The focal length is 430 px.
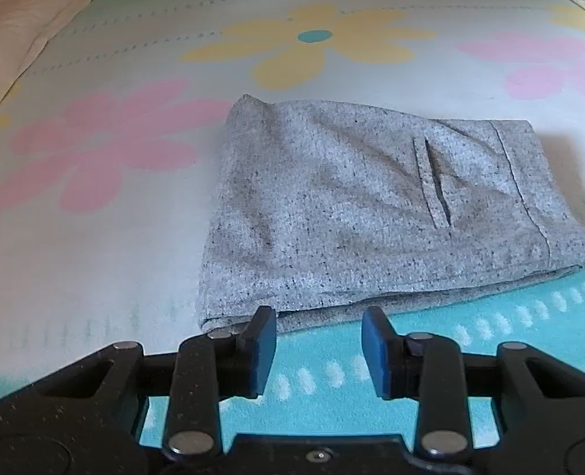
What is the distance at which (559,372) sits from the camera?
0.077m

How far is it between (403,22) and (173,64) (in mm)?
337

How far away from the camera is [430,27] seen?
1.803 ft

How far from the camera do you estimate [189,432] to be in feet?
0.215

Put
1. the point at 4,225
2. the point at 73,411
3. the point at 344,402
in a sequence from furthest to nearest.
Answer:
the point at 4,225, the point at 344,402, the point at 73,411

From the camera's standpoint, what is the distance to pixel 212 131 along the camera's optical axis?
43.0cm

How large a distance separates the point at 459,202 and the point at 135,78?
17.37 inches

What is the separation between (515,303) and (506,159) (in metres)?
0.139

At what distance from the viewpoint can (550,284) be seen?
0.906 ft

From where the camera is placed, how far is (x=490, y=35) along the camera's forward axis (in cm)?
53.2

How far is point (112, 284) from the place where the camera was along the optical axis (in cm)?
30.7

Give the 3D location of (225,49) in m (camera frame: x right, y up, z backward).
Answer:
(-0.094, 0.255, -0.547)

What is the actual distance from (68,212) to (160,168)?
0.324 feet

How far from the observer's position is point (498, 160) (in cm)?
33.6

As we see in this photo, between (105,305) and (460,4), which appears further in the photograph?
(460,4)

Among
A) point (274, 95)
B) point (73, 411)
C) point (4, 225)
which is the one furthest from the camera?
point (274, 95)

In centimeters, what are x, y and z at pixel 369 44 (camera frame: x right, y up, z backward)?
(10.0, 25.5, -52.5)

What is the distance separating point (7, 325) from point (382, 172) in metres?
0.331

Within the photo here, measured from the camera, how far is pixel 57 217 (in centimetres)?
35.9

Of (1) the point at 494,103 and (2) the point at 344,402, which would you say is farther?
(1) the point at 494,103

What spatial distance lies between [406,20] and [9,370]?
25.44 inches

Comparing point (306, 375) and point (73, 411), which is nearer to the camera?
point (73, 411)

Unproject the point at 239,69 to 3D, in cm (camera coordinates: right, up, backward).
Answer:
(-6.8, 20.9, -50.9)
